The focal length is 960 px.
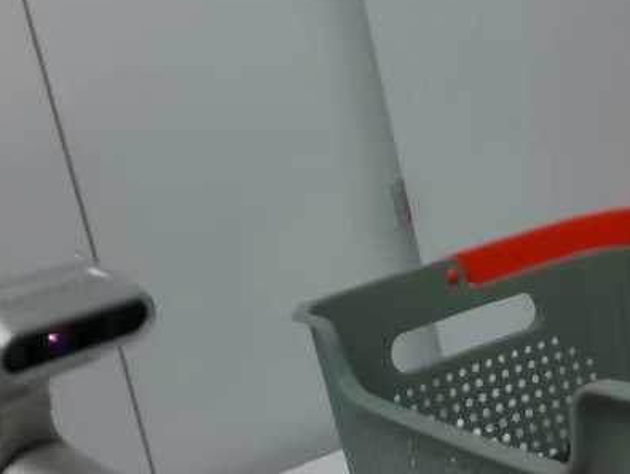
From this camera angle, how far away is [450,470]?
429 mm

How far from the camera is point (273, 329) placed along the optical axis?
907 millimetres

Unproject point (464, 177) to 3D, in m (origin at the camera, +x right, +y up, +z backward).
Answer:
(0.129, 0.051, -0.834)

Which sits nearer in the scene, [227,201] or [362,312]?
[362,312]

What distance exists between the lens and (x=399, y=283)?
0.613 meters

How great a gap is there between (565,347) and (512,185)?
0.558 feet

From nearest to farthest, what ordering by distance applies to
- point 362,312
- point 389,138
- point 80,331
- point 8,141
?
point 80,331, point 362,312, point 8,141, point 389,138

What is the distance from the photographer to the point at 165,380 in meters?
0.871

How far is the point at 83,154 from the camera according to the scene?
832 mm

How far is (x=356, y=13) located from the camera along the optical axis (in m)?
0.912

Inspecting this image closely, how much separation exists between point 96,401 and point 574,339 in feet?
1.379

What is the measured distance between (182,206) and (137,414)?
0.621ft

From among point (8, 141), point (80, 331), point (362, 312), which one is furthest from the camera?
point (8, 141)

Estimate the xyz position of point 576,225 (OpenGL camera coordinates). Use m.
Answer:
(0.177, 0.008, -0.657)

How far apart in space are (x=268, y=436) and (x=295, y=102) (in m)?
0.314

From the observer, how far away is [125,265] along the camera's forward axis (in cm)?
85.3

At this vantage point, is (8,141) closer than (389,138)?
Yes

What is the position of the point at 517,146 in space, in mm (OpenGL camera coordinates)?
(159, 71, -759)

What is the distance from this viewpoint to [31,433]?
45.4 cm

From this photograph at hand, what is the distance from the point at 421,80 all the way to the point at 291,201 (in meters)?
0.166

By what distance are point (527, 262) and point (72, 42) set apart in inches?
16.89

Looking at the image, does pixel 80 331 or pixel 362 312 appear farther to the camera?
pixel 362 312

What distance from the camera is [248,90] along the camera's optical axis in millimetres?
882
